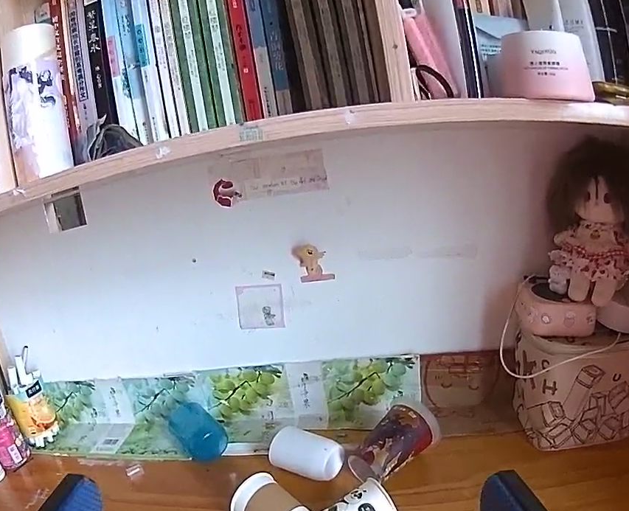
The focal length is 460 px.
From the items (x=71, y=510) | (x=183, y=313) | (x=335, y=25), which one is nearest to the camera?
(x=71, y=510)

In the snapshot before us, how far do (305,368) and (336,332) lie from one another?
79 millimetres

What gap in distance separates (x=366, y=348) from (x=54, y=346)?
566 millimetres

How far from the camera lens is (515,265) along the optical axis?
0.631m

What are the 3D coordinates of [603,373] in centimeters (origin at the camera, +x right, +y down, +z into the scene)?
(38.5, 13.6, 50.0)

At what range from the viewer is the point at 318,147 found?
62.0 centimetres

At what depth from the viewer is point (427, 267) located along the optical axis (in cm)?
64.5

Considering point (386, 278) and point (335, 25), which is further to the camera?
point (386, 278)

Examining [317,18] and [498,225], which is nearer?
[317,18]

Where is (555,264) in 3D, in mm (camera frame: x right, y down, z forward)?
(336, -1, 576)

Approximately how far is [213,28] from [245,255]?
1.100 ft

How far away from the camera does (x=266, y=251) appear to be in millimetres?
662

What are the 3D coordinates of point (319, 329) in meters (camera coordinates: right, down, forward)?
(0.008, 0.111, 0.682)

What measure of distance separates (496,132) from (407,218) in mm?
182

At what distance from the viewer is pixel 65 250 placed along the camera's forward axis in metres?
0.689

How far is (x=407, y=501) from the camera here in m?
0.497

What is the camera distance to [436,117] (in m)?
0.316

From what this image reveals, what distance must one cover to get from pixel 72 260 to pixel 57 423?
0.320 m

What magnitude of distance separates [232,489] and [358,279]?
0.350 m

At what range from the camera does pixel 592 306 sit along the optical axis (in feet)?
1.714

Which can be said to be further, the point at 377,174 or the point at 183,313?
the point at 183,313

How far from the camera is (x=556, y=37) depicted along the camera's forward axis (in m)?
0.283

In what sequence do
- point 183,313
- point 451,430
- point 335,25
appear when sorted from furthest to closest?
point 183,313, point 451,430, point 335,25
